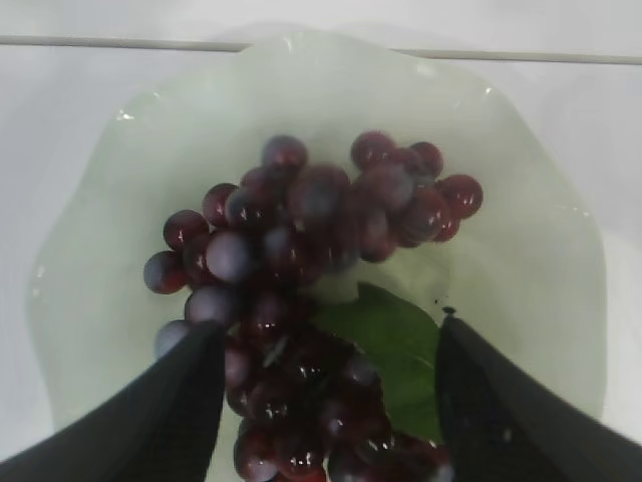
- I'm trying to figure out where the grape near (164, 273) is compared to the tips of the gripper fingers. Can you give me x, y, z in cm? The axes follow the camera: x forward, y right, z down.
= (7.4, -6.4, -1.3)
